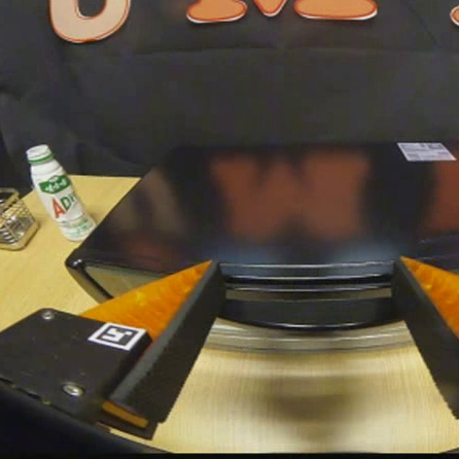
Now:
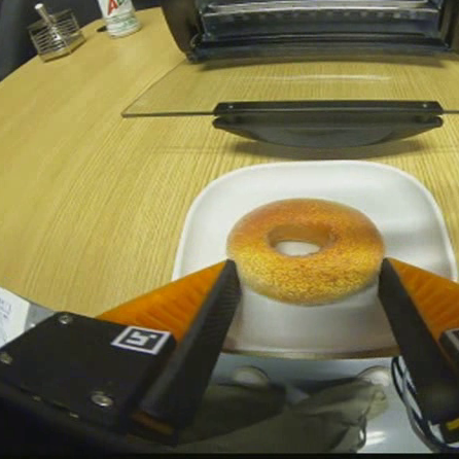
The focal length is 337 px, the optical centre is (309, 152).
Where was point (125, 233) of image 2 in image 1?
out of view
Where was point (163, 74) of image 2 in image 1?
hidden
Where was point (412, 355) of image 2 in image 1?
on the gripper
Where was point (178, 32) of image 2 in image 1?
hidden
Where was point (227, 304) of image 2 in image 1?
on the gripper
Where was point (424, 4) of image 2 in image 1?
hidden
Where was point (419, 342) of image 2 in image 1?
on the gripper
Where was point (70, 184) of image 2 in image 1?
out of view
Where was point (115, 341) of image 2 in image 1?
on the gripper
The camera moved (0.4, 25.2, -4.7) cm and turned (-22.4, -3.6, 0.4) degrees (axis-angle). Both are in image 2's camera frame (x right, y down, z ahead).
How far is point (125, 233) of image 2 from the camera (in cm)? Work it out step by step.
Match in image 1: out of view, so can't triangulate
Estimated depth ≈ 18.6 cm
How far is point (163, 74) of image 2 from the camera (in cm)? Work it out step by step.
Match in image 1: hidden, so can't triangulate
Estimated depth ≈ 36.7 cm
